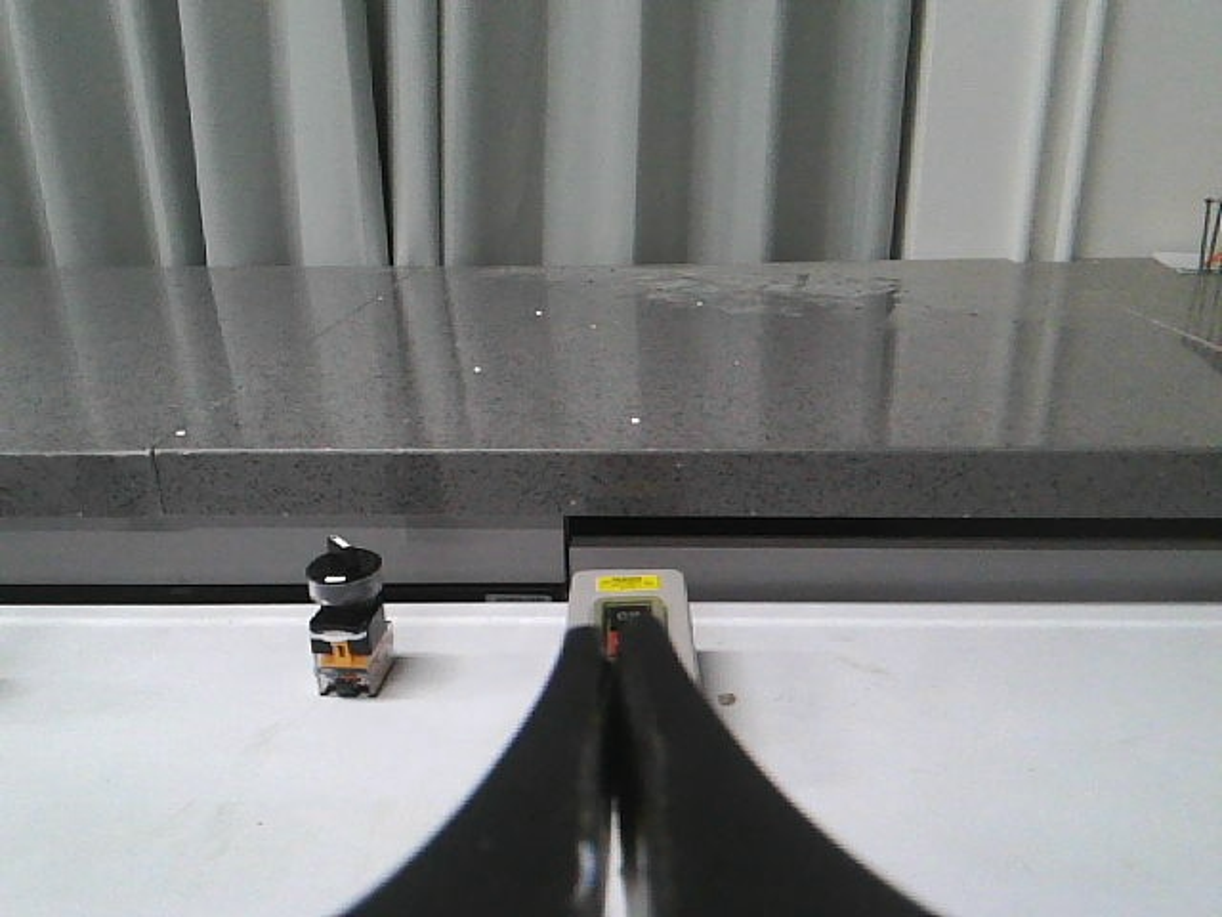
Along whichever side is longest, how long is the black-knobbed switch seen at x=348, y=616? 7.6 cm
I'd like to know the width of the black-knobbed switch seen at x=348, y=616. 3.5 cm
